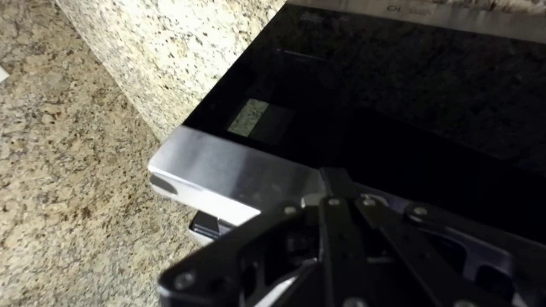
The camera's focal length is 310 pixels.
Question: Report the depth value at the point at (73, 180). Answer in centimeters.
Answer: 65.2

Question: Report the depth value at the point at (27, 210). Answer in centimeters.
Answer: 58.7

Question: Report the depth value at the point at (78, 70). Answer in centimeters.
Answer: 61.7

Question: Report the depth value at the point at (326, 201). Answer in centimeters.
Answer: 12.7

